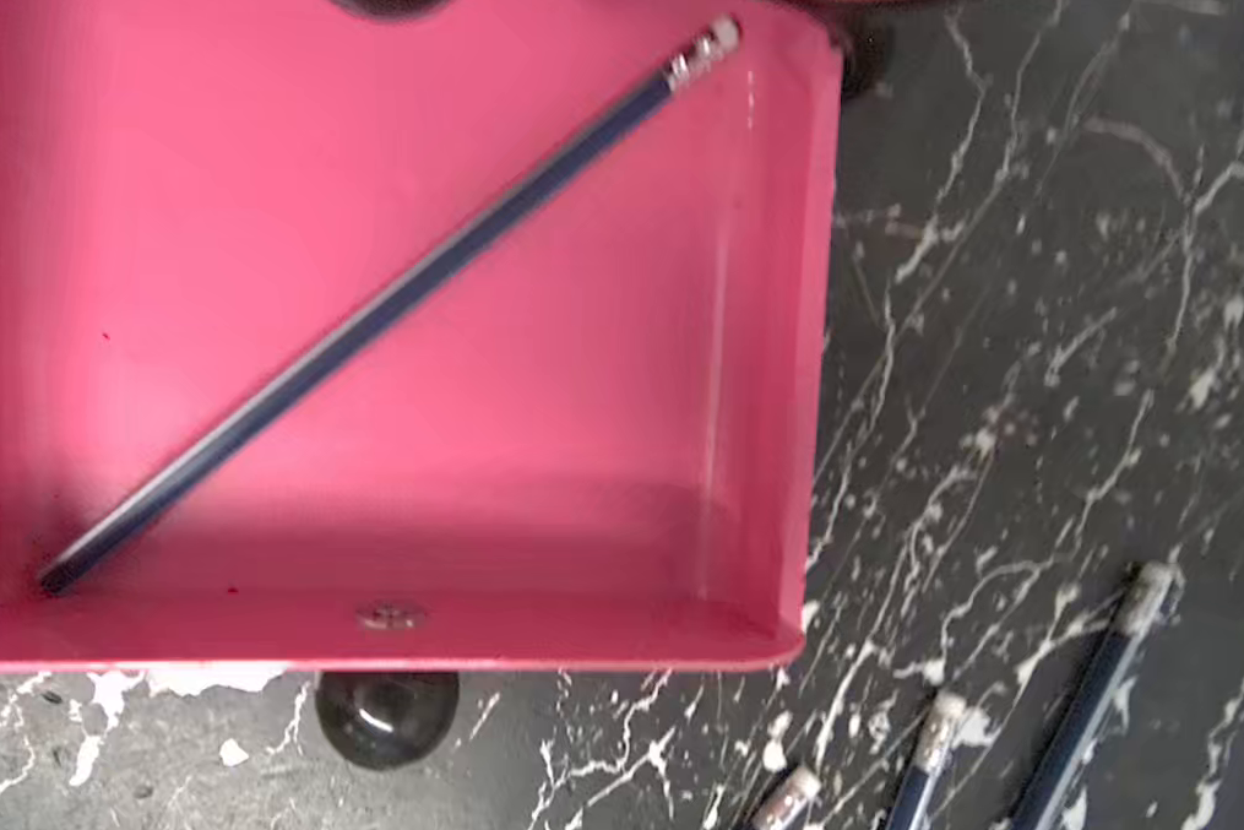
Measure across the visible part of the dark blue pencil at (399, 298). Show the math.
Physical size ≈ 19.5 cm
Edge pixels: (42, 588), (736, 25)
Size in pixels = sqrt((736 - 42)^2 + (588 - 25)^2) = 894 px
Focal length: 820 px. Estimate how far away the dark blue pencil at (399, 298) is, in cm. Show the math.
Depth = focal length * physical size / size in pixels = 820 * 19.5 / 894 = 17.9 cm
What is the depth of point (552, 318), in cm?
19.5
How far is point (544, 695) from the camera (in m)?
0.206
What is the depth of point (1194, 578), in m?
0.231
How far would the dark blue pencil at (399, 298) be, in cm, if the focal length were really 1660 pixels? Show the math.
Depth = focal length * physical size / size in pixels = 1660 * 19.5 / 894 = 36.2 cm
